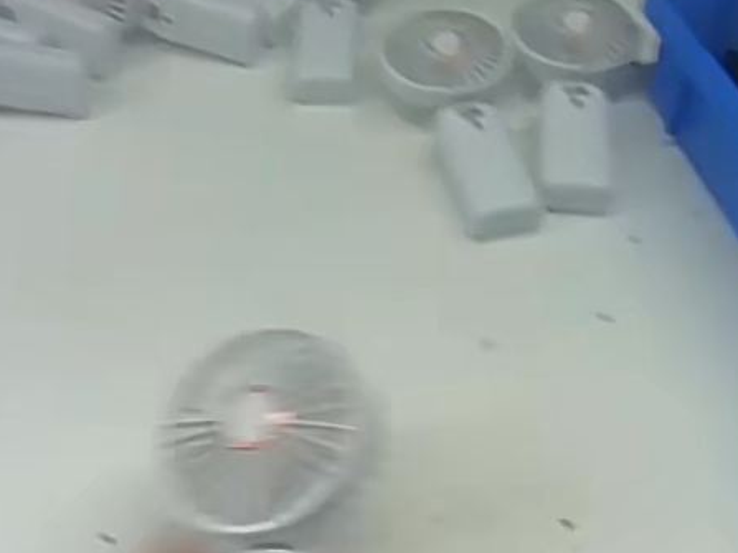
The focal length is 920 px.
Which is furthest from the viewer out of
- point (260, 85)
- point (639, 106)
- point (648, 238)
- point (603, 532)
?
point (260, 85)

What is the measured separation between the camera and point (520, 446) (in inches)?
18.77

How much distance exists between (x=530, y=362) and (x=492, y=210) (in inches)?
4.07

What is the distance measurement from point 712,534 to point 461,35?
1.153ft

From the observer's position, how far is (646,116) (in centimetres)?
60.9

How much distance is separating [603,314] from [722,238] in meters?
0.097

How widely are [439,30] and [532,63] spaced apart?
2.64 inches

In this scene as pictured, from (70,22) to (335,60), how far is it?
0.206m

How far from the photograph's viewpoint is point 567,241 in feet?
1.808

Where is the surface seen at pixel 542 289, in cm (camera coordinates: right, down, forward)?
(9.9, 0.7, 53.7)

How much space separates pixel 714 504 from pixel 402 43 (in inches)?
13.68

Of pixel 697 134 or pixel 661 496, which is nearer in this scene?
pixel 661 496

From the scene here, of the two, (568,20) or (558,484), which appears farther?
(568,20)

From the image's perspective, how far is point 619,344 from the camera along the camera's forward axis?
51.0cm

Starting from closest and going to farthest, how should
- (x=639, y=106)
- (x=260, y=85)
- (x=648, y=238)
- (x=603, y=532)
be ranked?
(x=603, y=532) → (x=648, y=238) → (x=639, y=106) → (x=260, y=85)

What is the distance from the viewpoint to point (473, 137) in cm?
58.9

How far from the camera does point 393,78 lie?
63.1 centimetres

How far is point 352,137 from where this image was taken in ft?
2.183

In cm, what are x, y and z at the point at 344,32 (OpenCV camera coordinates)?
(-1.8, -18.2, 68.0)

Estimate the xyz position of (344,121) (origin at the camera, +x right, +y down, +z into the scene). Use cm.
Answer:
(-1.8, -11.3, 66.9)

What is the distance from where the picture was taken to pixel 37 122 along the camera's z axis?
0.655 meters

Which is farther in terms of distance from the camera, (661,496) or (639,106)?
(639,106)

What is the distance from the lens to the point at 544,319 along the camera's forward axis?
527mm
